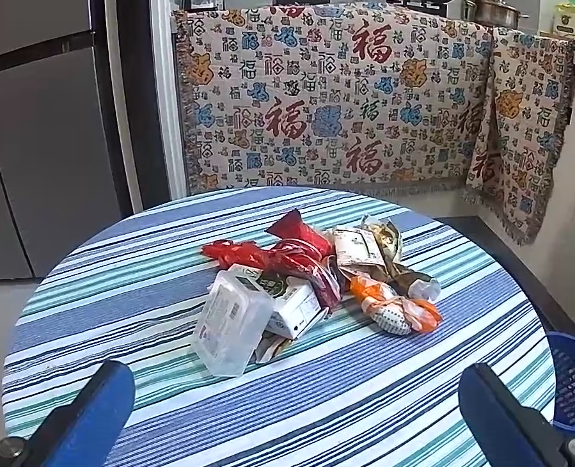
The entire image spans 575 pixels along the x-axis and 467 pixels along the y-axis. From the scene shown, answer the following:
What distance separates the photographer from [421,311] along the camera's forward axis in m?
0.397

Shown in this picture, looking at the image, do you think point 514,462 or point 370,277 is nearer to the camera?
point 514,462

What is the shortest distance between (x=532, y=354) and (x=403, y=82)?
0.919 meters

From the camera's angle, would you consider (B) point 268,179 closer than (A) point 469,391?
No

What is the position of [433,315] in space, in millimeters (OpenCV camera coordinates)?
(158, 88, 397)

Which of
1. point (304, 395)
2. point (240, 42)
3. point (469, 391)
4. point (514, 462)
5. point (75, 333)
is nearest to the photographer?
point (514, 462)

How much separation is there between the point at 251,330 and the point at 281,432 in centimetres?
9.6

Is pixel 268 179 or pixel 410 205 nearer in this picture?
pixel 268 179

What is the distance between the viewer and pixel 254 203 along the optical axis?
2.244ft

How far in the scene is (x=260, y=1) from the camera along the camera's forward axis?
1.394m

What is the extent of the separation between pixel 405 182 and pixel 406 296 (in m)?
0.900

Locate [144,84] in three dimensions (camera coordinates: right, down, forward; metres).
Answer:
(-0.376, -0.393, 0.934)

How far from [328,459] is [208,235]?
392 mm

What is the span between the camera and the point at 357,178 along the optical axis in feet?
4.005

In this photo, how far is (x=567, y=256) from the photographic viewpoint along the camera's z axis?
894mm

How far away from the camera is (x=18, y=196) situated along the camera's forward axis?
103.6 centimetres

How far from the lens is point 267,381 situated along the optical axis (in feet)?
1.161

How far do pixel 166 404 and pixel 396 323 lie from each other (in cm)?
24.8

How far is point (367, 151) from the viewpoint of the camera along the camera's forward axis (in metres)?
1.176

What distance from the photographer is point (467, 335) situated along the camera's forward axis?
1.312ft

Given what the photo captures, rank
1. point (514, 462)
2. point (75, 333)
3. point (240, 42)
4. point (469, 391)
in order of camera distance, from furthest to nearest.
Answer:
point (240, 42), point (75, 333), point (469, 391), point (514, 462)

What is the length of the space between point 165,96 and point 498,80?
0.985 m

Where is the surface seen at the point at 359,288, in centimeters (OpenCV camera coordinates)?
(8.1, 6.2, 43.0)
